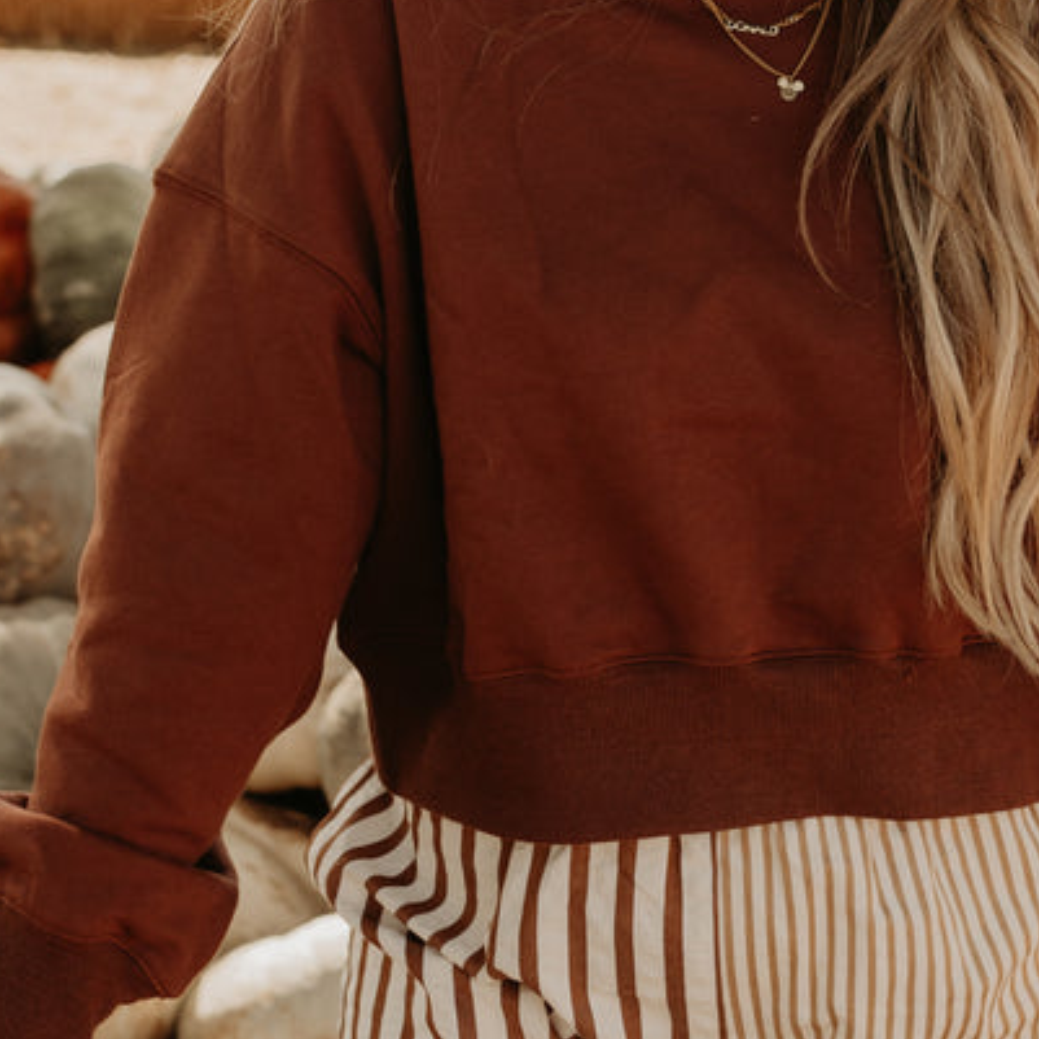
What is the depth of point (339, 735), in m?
3.025
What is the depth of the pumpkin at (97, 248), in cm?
405.9
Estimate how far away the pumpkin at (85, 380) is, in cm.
366.2
